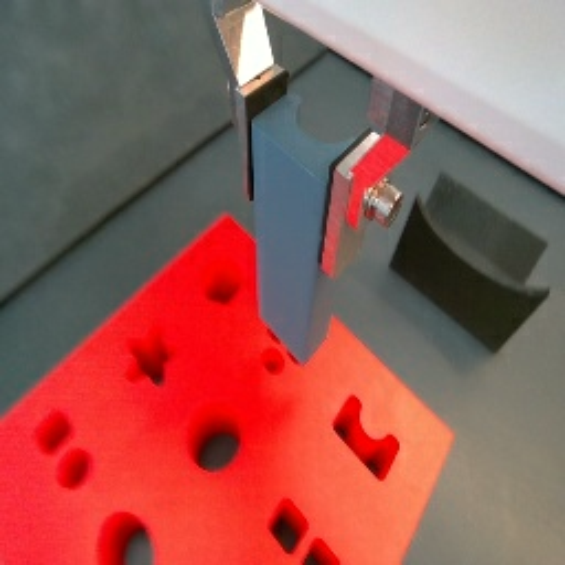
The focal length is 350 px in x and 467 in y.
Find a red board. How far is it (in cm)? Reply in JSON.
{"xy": [107, 446], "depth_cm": 21.7}
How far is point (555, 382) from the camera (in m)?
0.315
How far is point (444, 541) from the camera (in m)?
0.250
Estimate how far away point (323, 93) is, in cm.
50.5
